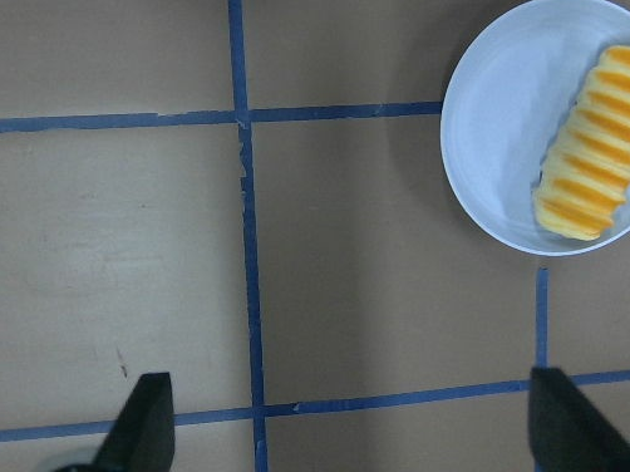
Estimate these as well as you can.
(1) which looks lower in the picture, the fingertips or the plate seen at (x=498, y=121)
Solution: In the picture, the fingertips appear lower than the plate seen at (x=498, y=121).
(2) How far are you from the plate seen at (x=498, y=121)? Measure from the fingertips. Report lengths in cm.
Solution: From the end effector fingertips to the plate seen at (x=498, y=121) it is 35.3 centimeters.
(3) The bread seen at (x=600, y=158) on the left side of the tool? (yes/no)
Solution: no
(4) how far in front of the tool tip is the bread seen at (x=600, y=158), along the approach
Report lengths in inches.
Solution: Moving straight along its axis, the tool tip reaches the level of the bread seen at (x=600, y=158) after 11.2 inches.
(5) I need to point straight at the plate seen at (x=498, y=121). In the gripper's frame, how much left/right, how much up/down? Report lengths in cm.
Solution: The sideways and vertical offset from the gripper's axis to the plate seen at (x=498, y=121) is 14.3 centimeters to the right and 6.4 centimeters up.
